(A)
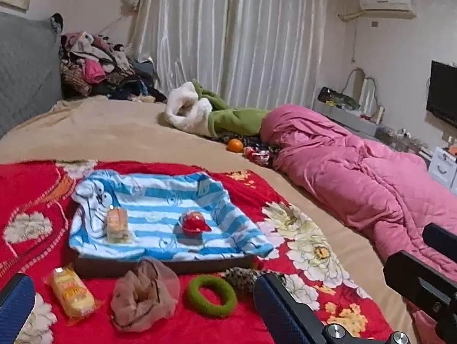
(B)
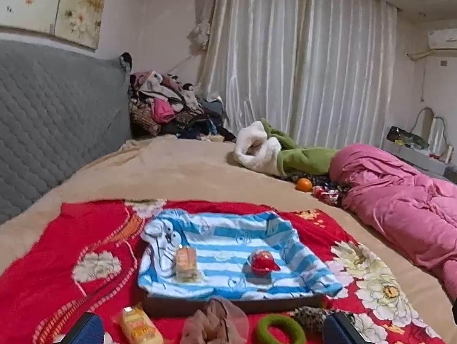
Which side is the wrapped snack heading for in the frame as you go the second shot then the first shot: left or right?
left
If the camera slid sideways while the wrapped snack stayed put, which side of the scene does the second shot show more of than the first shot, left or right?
left
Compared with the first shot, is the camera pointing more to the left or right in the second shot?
left
